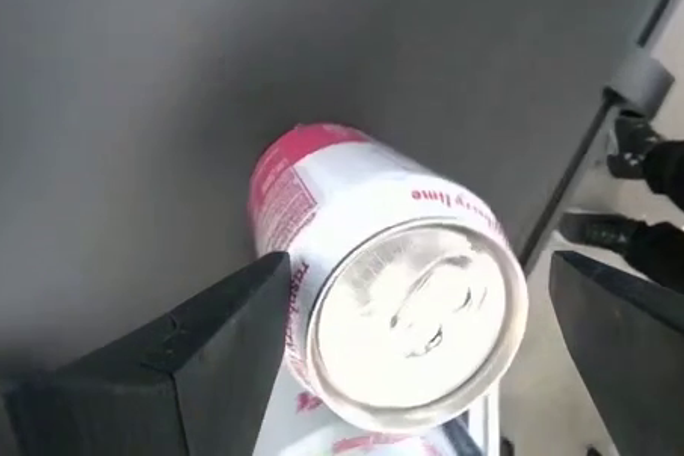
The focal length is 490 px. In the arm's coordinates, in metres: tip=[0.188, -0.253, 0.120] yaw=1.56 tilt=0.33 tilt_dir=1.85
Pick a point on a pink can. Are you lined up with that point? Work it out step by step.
Pink can: pixel (385, 283)
Spot straight below the gripper: (412, 267)
Gap right in the image ≈ -0.006 m
Gap up in the image ≈ -0.004 m
Image right, in the arm's axes = (cos(yaw), sin(yaw)) = (cos(1.56), sin(1.56)) = (0.011, 1.000)
Image up, in the arm's axes = (-sin(yaw), cos(yaw)) = (-1.000, 0.011)
Move = gap right * image right + gap up * image up = -0.006 * (0.011, 1.000) + (-0.004) * (-1.000, 0.011) = (0.004, -0.006) m
Goal = tip + move = (0.188, -0.253) + (0.004, -0.006) = (0.192, -0.259) m
Distance to move = sqrt(0.004^2 + (-0.006)^2) = 0.007 m
Lined up (within 0.02 m)? 0.007 < 0.02, so yes
